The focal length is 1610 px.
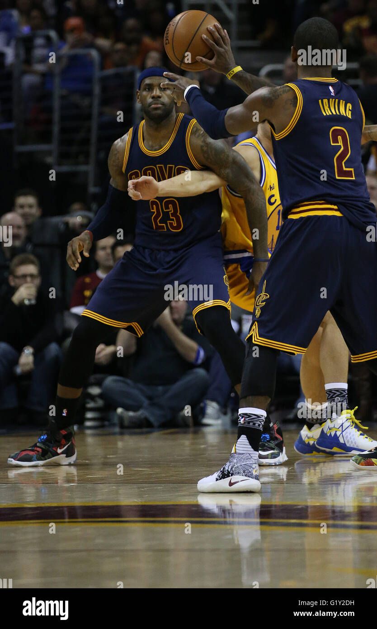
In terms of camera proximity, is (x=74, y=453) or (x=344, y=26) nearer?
(x=74, y=453)

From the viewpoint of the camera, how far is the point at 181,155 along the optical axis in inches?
370

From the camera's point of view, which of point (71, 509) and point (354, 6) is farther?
point (354, 6)

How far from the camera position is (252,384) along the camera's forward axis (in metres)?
7.12

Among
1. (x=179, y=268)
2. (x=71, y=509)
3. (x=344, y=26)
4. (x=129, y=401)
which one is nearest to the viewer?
(x=71, y=509)

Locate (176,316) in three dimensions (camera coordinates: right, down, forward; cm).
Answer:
(-11, 2, 1495)

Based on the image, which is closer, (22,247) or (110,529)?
(110,529)

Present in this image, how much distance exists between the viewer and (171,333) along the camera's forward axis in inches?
569

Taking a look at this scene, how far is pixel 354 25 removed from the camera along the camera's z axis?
22.1m

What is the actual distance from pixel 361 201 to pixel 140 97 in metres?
2.61

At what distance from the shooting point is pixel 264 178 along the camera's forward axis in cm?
1004

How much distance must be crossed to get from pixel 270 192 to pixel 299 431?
338cm

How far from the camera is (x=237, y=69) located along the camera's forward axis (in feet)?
24.5

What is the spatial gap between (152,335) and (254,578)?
34.8 feet

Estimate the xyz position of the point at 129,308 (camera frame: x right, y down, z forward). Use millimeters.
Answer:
(-342, -35, 9320)

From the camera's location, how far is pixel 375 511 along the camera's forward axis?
598 cm

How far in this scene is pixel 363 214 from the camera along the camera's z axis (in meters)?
7.32

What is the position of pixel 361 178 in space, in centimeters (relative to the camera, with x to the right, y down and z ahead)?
(81, -64, 750)

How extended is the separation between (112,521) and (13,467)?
3596mm

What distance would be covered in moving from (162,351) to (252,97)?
7935 millimetres

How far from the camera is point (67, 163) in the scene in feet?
70.3

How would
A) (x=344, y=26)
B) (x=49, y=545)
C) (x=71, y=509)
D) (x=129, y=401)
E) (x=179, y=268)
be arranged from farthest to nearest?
1. (x=344, y=26)
2. (x=129, y=401)
3. (x=179, y=268)
4. (x=71, y=509)
5. (x=49, y=545)

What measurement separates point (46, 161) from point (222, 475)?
586 inches
